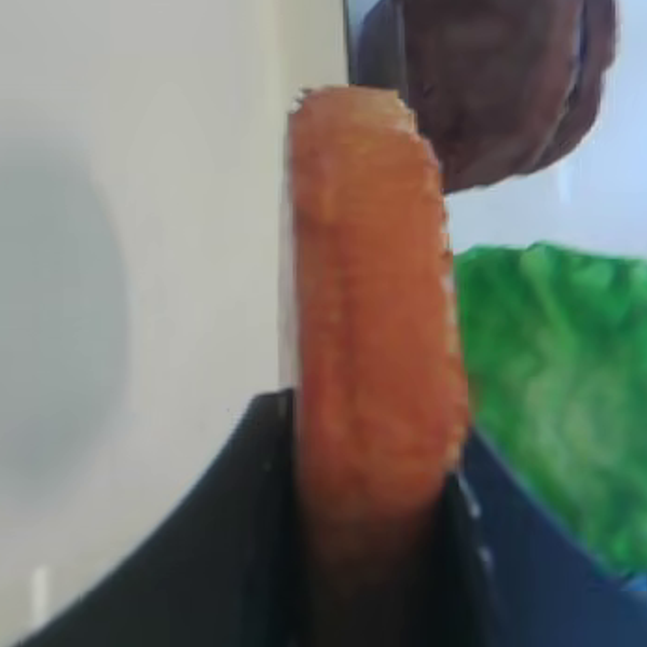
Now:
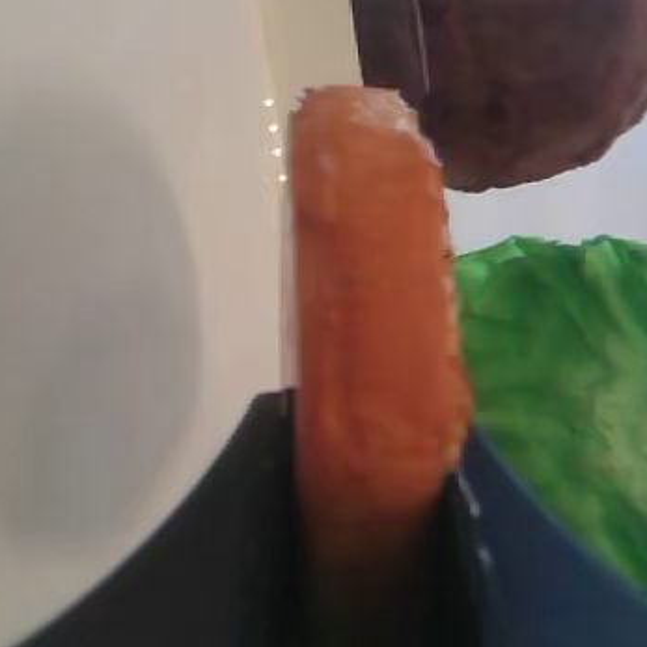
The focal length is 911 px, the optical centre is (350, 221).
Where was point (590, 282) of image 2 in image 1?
[525, 281]
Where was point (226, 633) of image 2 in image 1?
on the gripper
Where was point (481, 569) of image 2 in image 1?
on the gripper
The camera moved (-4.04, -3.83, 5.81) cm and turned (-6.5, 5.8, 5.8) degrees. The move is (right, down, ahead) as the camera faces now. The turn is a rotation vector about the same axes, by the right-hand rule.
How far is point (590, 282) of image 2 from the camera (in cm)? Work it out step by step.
Same point in image 1: (525, 281)
Lens distortion: small
Corrected for the turn = (525, 281) rotated by (6.5, -5.8, -5.8) degrees = (431, 164)
Disparity in x = 431 - 590 = -159 px
Pixels from centre = 431 - 350 = 81 px
Depth = (focal length * move right - pixels from centre * move ahead) / disparity = (911 * (-4.04) - 81 * 5.81) / (-159) = (-3680.44 - 470.61) / (-159) = -4151.05 / (-159) = 26.1 cm
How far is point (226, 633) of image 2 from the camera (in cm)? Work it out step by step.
Same point in image 1: it moves with the camera, so can't triangulate
Depth by eye ≈ 6.7 cm
